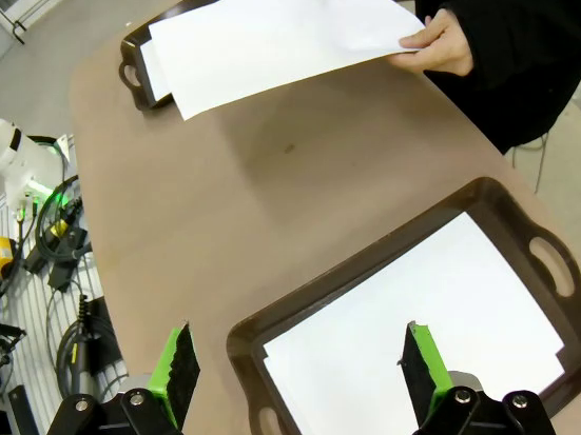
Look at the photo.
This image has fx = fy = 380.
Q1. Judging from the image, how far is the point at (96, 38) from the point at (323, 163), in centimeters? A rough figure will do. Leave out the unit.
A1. 291

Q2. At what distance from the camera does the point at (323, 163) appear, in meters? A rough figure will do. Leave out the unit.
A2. 0.52

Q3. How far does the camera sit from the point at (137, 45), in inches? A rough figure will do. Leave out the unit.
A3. 30

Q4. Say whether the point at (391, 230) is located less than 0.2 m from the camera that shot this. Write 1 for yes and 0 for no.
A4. 0

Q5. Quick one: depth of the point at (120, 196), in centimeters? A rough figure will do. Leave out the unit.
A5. 60

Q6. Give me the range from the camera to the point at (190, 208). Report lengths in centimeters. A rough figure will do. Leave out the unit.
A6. 55

